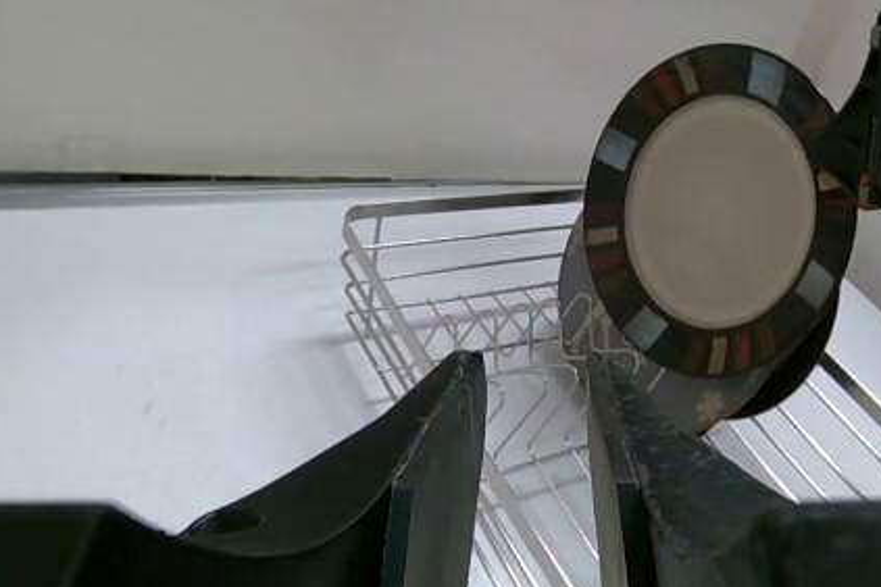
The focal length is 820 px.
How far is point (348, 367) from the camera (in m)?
0.598
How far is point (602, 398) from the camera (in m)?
0.115
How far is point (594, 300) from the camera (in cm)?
62.5
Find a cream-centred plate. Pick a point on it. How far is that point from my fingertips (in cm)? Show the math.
Where the fingertips would meet: pixel (532, 365), depth ≈ 14.9 cm
Cream-centred plate: pixel (723, 207), depth ≈ 54.4 cm
Forward = object depth − fingertip depth = 54.4 − 14.9 = 39.5 cm
Right of the fingertips ≈ 11.2 cm
Down from the fingertips ≈ -6.2 cm
Total distance = √(forward² + right² + down²) = √(39.5² + 11.2² + (-6.2)²) = 41.5 cm
